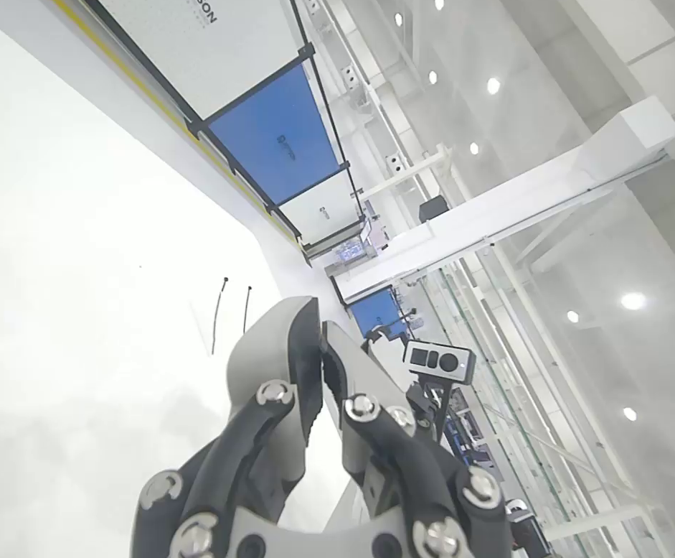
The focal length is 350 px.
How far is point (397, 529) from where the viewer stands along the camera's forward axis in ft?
0.197

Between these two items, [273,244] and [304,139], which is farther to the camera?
[273,244]

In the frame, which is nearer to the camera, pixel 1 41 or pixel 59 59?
pixel 1 41

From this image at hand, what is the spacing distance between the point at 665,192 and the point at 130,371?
4.141 metres

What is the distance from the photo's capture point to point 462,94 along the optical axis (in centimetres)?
475.7

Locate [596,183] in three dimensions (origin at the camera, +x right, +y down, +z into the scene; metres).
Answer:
(2.235, -0.811, 3.031)

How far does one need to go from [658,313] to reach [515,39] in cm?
312.1

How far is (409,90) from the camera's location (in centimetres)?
567.1

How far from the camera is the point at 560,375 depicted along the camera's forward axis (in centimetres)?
472.6

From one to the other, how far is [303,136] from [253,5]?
88.8 cm

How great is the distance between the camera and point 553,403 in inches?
194.62

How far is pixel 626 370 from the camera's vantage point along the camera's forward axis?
381.1 cm

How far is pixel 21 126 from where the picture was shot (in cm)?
27.1

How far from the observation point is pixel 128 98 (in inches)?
61.76

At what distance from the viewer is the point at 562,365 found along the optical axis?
15.396 ft

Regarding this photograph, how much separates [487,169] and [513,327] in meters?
2.444

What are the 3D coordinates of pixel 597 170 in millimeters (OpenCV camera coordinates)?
(2212, -910, 3005)

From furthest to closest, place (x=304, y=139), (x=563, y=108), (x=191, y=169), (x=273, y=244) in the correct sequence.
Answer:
(x=563, y=108) → (x=273, y=244) → (x=304, y=139) → (x=191, y=169)

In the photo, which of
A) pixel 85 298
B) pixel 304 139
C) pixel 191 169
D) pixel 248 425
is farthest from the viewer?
pixel 304 139

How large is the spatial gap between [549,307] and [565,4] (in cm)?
335.6

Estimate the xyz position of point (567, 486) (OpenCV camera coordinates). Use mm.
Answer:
(3512, 3149, 4699)

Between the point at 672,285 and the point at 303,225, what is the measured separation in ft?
11.623
